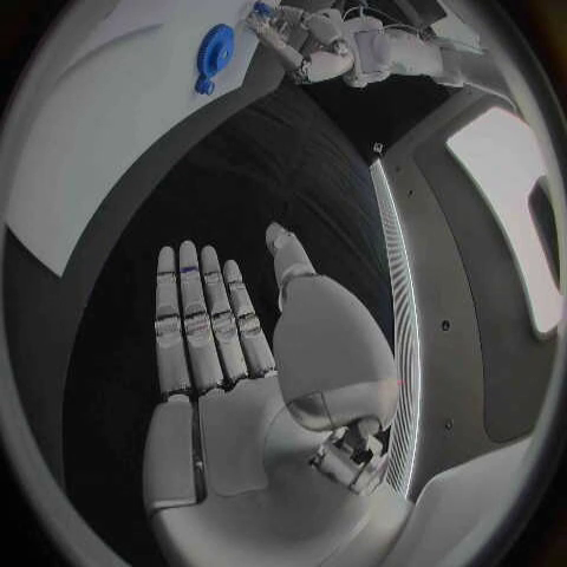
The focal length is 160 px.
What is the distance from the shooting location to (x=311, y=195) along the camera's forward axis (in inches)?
42.55

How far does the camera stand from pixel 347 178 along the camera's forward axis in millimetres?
1595

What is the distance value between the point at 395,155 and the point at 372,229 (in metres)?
1.499

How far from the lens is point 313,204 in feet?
3.480

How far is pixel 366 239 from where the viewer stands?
140.1cm

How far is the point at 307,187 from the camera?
108.6cm

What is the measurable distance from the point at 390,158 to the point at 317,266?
8.299 feet

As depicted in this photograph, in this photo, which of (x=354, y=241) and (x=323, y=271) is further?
(x=354, y=241)

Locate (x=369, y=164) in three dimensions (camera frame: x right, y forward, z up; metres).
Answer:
(1.753, 2.479, 1.846)

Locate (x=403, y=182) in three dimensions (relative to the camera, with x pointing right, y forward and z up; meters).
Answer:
(1.733, 1.645, 1.124)

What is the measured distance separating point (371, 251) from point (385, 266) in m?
0.307

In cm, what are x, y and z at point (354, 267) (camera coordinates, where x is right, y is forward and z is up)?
(57.7, 112.7, 9.5)

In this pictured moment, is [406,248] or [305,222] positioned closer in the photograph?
[305,222]

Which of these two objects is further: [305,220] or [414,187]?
[414,187]

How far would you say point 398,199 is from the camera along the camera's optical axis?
66.40 inches

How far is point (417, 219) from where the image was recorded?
1.355 meters

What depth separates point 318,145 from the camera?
1.441 m

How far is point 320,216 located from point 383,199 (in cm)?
170.3

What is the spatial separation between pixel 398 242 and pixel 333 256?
47.59 inches

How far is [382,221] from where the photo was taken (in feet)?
6.229

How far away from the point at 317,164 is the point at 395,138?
2.075m
